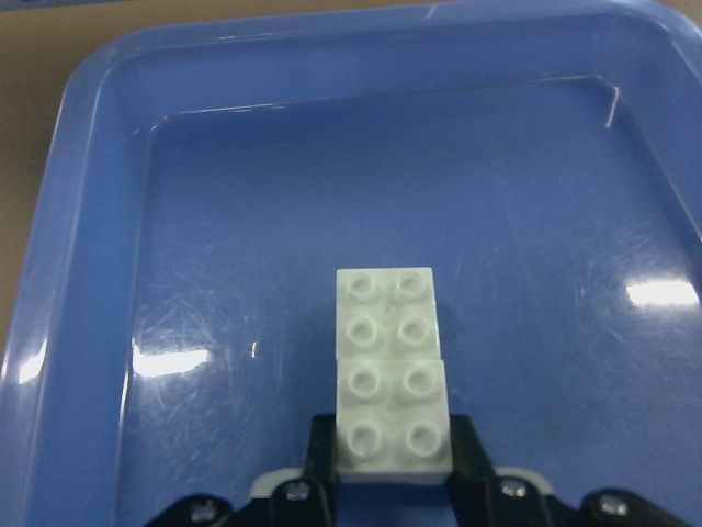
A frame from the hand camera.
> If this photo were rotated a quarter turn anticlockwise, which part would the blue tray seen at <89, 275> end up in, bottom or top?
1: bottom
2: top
1
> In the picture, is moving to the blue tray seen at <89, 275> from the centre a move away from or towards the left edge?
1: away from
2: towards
2
